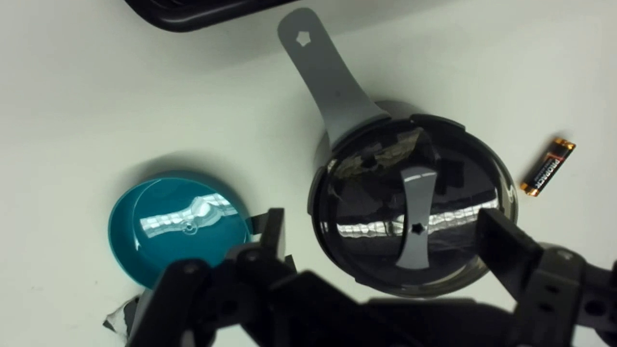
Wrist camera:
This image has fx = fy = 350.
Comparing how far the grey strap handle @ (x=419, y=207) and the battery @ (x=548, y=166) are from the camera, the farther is the battery.
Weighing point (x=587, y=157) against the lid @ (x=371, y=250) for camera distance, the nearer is the lid @ (x=371, y=250).
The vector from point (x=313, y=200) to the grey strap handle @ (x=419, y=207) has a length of 5.7 cm.
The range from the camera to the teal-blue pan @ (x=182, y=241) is 31.2 cm.
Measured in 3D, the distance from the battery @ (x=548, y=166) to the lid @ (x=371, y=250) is 18.0 cm.
